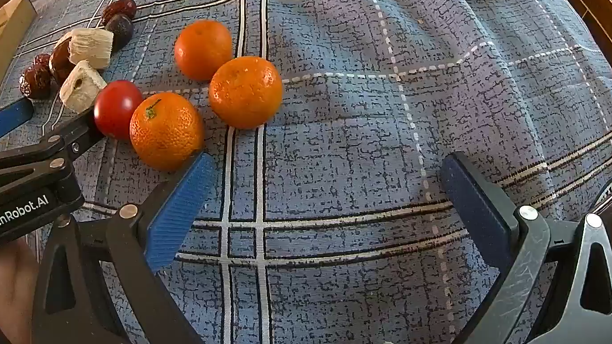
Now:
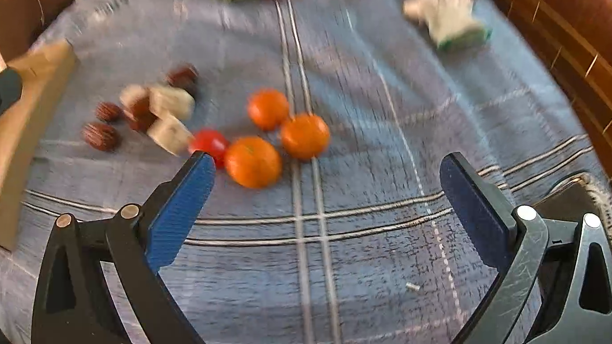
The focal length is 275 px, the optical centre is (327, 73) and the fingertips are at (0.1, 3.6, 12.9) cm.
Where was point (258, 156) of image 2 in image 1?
[162, 121]
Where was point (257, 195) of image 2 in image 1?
[168, 181]
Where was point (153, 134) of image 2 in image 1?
[61, 87]
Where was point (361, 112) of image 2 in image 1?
[341, 56]
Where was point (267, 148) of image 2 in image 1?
[179, 109]
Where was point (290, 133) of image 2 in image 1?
[216, 86]
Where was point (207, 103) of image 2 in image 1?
[140, 45]
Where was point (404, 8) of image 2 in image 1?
out of view
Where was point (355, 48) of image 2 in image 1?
out of view
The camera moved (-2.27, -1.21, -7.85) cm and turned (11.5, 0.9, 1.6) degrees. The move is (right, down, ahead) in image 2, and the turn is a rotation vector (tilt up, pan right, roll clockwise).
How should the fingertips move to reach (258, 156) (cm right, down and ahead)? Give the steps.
Same point in image 1: (162, 121)
Lens distortion: too large to triangulate
Depth by eye ≈ 16.6 cm
Right of the camera ≈ -4.4 cm
Down from the camera ≈ 5.2 cm
From the fingertips = (right, down, depth) - fingertips = (-4.4, 5.2, 16.6) - (0.1, 3.6, 12.9) = (-4.5, 1.6, 3.7) cm
Would closing now pinch that exact spot? no
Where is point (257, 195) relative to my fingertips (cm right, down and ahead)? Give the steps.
Same point in image 1: (168, 181)
Lens distortion: too large to triangulate
Depth by eye ≈ 17.0 cm
Right of the camera ≈ -4.8 cm
Down from the camera ≈ 8.3 cm
From the fingertips = (right, down, depth) - fingertips = (-4.8, 8.3, 17.0) - (0.1, 3.6, 12.9) = (-4.9, 4.7, 4.1) cm
Would closing now pinch that exact spot? no
